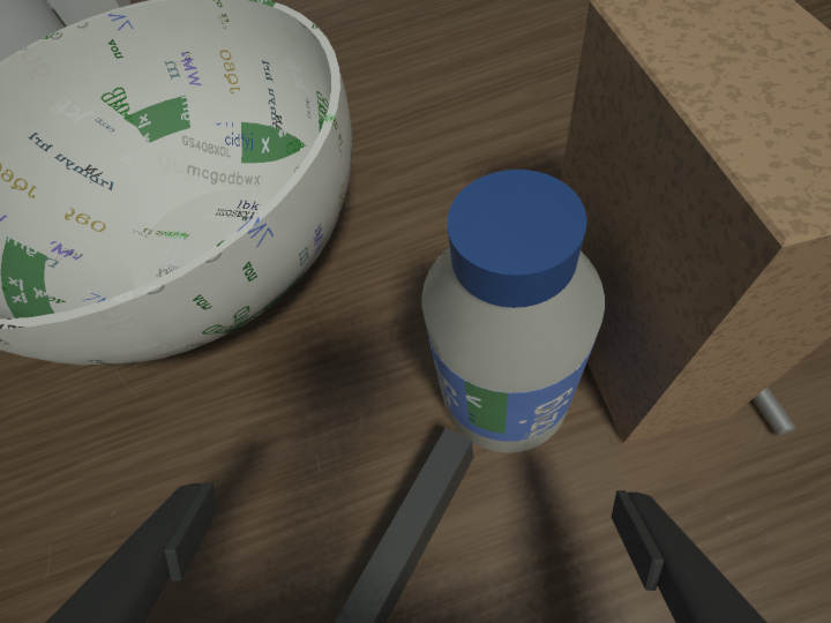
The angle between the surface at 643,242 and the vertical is 0°.
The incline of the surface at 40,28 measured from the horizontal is 90°.
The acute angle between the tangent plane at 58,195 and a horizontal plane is 54°.
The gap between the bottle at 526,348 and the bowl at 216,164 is 5.0 cm.
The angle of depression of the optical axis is 58°.
